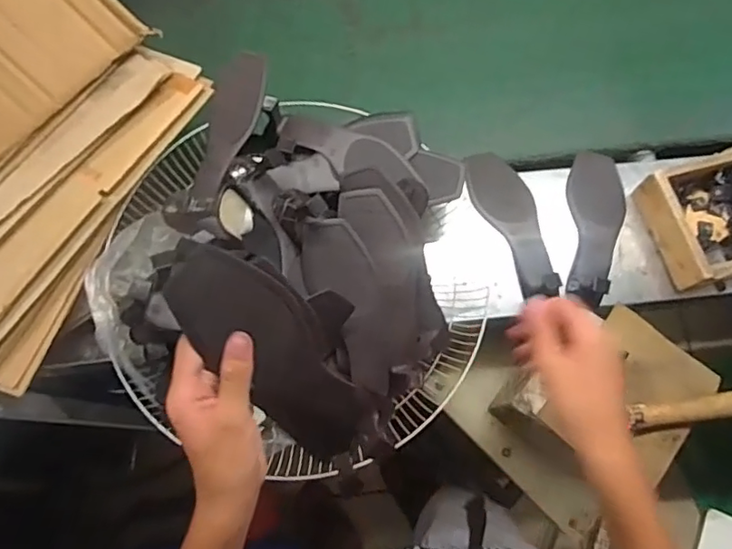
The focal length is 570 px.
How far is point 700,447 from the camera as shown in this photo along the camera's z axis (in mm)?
1478

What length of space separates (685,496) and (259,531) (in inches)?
39.59

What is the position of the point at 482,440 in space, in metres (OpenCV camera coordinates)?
(0.161, 0.229, 0.786)

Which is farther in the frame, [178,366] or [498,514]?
[498,514]

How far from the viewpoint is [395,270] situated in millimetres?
633

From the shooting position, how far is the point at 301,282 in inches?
24.23

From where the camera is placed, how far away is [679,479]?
1.359 metres

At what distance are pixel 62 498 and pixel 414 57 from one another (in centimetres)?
109.6

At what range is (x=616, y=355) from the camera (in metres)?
0.465

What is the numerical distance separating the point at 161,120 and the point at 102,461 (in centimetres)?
89.7

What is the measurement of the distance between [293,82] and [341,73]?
0.076 meters

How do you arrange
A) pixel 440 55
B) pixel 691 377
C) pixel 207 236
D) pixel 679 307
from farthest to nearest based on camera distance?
1. pixel 679 307
2. pixel 440 55
3. pixel 691 377
4. pixel 207 236

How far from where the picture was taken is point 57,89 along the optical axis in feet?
2.205

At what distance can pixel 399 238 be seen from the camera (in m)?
0.631

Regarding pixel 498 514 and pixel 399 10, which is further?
pixel 399 10

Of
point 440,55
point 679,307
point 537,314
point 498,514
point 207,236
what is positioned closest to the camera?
point 537,314

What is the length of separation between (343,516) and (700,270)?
959 millimetres

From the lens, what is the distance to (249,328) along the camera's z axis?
0.424 m

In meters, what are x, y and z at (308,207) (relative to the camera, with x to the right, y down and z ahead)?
(-0.059, -0.068, 0.587)

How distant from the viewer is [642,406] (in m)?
0.638

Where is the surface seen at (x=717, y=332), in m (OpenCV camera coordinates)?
(0.943, 0.154, 1.517)

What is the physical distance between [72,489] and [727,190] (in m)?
1.304

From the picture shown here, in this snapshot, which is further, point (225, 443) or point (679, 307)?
point (679, 307)
